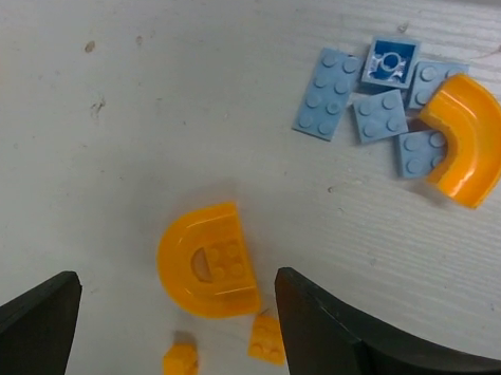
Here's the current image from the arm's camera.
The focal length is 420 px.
Sorting the curved orange plastic quarter-arch near column 462, row 110 and the tiny orange cube near column 181, row 360 by pixel x in ascending order, which comes first, the tiny orange cube near column 181, row 360 or the curved orange plastic quarter-arch near column 462, row 110? -> the tiny orange cube
If this photo were rotated 180 degrees, which side of the tiny orange cube near column 181, row 360 would the curved orange plastic quarter-arch near column 462, row 110 be on: right or left? -> left
